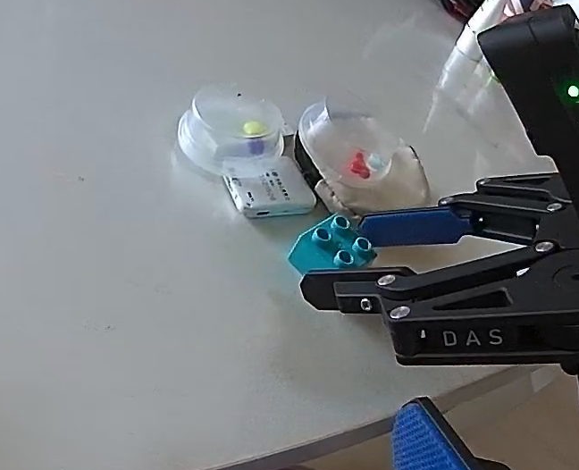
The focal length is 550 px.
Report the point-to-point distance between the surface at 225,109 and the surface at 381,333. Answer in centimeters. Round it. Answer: around 14 centimeters
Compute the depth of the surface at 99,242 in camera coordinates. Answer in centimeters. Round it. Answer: around 25 centimeters
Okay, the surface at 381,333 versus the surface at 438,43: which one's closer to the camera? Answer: the surface at 381,333
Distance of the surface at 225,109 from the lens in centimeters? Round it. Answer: around 29 centimeters
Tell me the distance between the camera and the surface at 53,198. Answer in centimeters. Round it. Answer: around 25 centimeters
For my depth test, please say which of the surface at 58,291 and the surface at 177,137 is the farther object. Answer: the surface at 177,137
